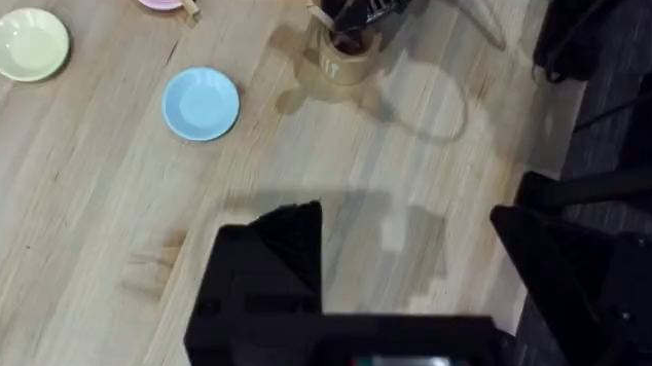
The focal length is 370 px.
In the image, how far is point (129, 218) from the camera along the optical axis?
0.38 metres

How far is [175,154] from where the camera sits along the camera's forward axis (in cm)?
39.3

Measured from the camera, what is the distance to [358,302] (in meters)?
0.39

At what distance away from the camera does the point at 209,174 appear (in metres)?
0.39

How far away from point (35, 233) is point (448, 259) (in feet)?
1.40

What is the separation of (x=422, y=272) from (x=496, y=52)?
26.5 cm

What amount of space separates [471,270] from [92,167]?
41.3 centimetres

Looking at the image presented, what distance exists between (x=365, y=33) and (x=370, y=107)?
3.07 inches

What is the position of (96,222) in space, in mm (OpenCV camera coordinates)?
(-234, 40, 379)

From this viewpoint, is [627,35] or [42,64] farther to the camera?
[627,35]

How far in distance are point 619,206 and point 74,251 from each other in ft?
4.38

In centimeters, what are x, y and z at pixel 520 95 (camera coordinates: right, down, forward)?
(22.2, -10.0, 43.0)

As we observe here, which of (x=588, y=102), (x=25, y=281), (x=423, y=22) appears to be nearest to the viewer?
(x=25, y=281)

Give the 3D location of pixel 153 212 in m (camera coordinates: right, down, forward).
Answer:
(-0.177, 0.030, 0.384)

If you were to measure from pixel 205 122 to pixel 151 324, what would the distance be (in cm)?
21.1

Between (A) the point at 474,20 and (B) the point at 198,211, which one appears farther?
(A) the point at 474,20

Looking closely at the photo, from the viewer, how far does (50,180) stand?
38.1cm

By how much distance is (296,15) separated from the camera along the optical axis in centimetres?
42.2

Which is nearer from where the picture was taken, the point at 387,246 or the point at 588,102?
the point at 387,246

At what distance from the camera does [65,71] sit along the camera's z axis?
395 millimetres

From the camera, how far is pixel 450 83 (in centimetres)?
42.5

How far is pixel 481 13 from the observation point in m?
0.44

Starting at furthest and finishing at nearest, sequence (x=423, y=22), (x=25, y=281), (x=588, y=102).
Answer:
(x=588, y=102), (x=423, y=22), (x=25, y=281)
